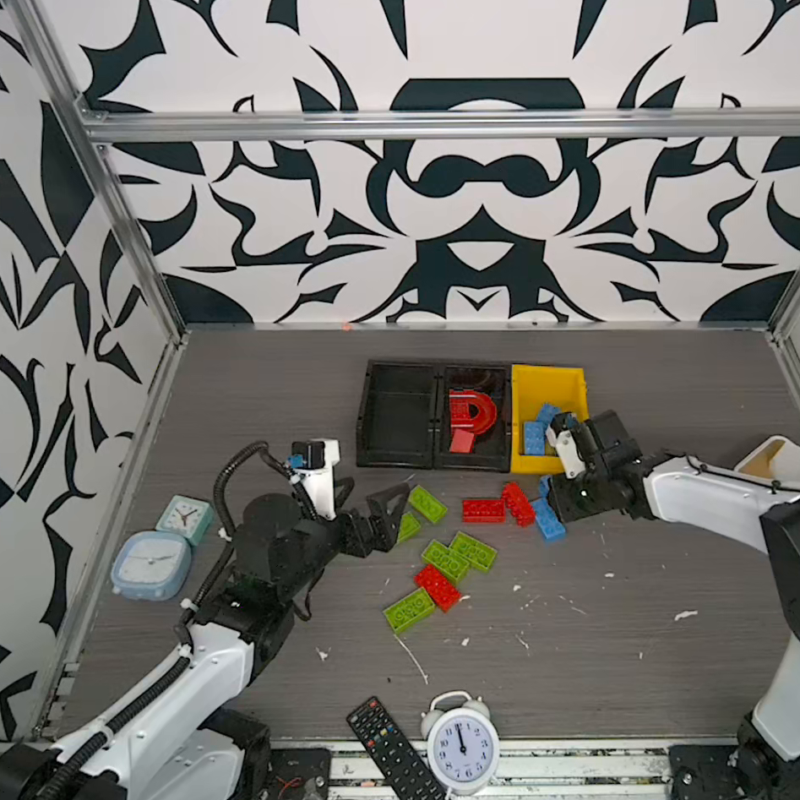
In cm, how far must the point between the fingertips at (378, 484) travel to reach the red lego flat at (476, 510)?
20.9
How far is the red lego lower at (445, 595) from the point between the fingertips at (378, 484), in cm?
19.2
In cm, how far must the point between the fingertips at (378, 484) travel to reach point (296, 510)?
19.1
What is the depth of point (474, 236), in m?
1.112
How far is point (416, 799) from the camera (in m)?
0.726
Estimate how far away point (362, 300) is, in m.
1.239
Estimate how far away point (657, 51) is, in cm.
89.2
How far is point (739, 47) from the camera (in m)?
0.891
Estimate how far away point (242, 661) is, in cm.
58.5
